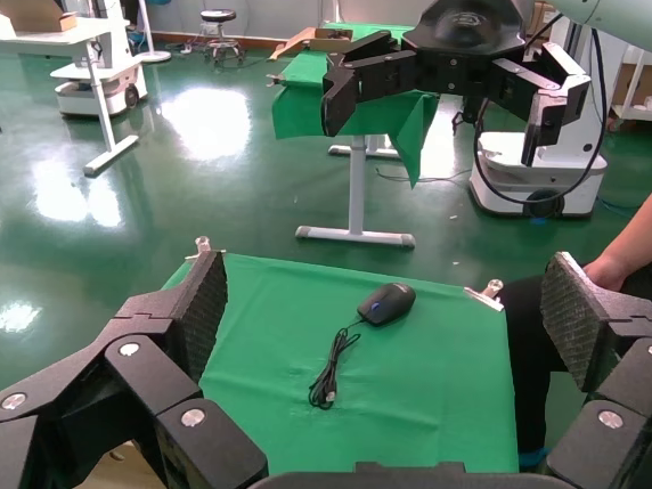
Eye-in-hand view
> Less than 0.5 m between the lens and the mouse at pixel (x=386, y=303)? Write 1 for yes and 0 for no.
0
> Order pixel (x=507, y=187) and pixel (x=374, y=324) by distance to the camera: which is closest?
pixel (x=374, y=324)
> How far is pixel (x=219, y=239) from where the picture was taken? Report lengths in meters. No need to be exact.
2.5
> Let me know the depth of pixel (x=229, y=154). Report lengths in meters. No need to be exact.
3.3
